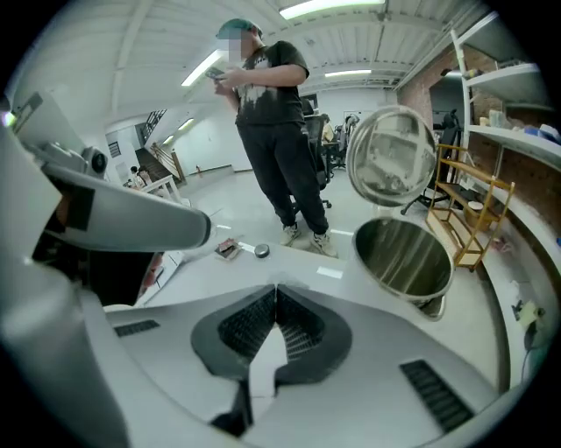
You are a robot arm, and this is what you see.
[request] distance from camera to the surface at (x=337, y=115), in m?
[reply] approximately 3.860 meters
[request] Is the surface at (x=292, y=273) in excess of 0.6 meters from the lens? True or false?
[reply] false
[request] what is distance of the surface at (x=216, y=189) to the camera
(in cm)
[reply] approximately 319.9 centimeters
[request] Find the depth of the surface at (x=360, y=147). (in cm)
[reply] approximately 12.6 centimeters
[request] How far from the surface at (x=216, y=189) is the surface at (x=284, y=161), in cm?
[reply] approximately 306.4 centimeters
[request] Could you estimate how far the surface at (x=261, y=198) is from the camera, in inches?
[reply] approximately 85.7 inches
